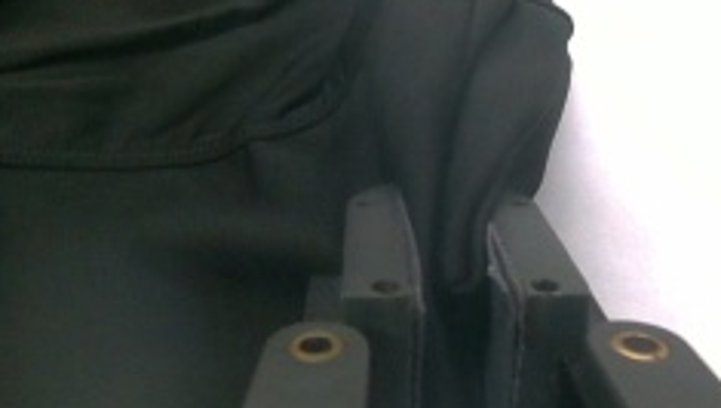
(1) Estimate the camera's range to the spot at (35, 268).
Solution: approximately 6.3in
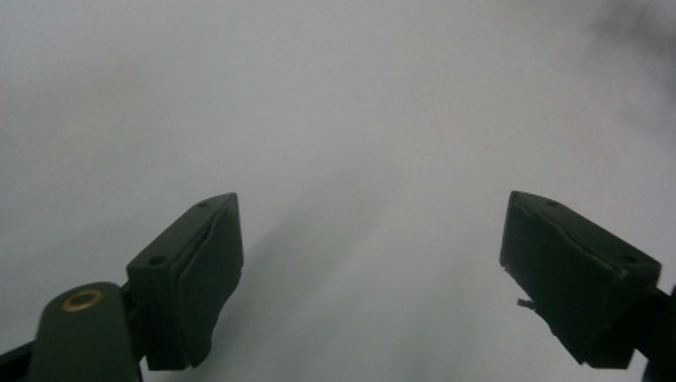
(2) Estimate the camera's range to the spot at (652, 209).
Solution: approximately 8.2in
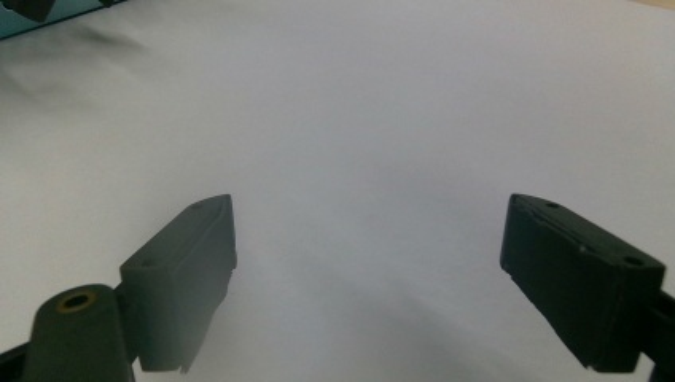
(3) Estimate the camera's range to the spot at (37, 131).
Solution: approximately 8.7in
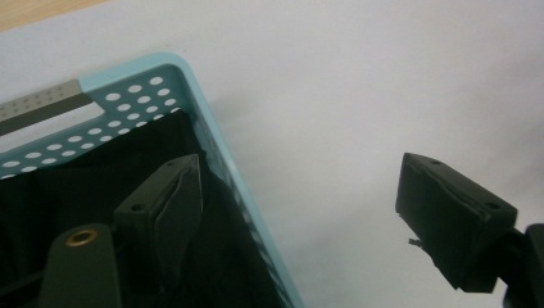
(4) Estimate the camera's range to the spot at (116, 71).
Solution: approximately 6.8in
